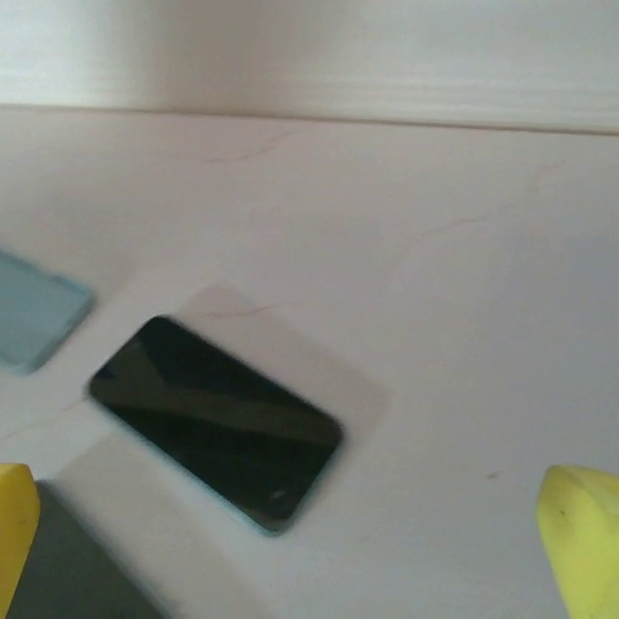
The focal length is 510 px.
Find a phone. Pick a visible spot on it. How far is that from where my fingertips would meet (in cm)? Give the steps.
Where the fingertips would meet: pixel (287, 490), depth ≈ 9.4 cm
Phone: pixel (249, 437), depth ≈ 27.2 cm
Forward = object depth - fingertip depth = 27.2 - 9.4 = 17.8 cm
Right of the fingertips ≈ -1.8 cm
Down from the fingertips ≈ 3.5 cm
Total distance = √(forward² + right² + down²) = √(17.8² + (-1.8)² + 3.5²) = 18.2 cm
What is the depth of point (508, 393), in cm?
28.3
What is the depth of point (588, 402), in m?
0.274
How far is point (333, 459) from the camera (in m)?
0.263
